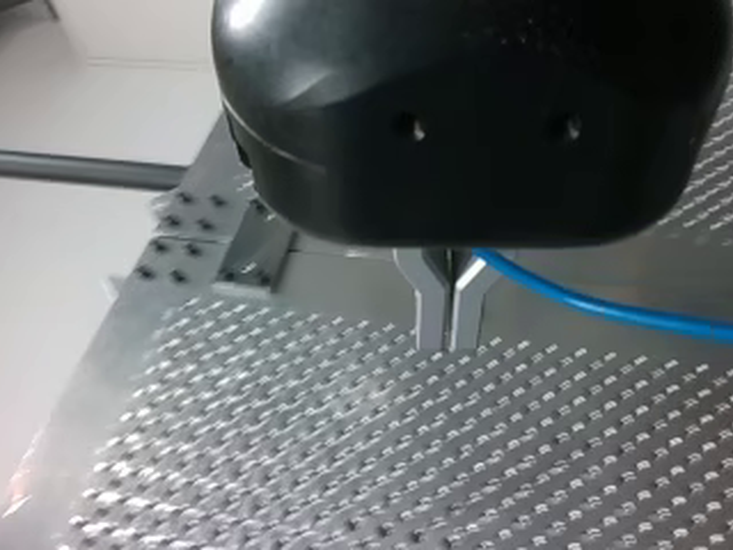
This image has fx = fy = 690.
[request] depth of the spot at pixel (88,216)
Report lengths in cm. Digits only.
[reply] 194.2
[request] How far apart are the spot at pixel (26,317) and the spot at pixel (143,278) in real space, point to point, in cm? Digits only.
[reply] 132.1
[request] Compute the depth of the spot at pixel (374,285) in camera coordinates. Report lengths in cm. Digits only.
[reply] 54.8
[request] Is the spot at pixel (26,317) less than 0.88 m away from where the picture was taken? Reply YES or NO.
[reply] NO
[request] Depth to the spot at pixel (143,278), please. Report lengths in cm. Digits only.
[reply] 58.1
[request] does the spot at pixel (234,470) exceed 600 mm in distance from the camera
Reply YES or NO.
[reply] NO
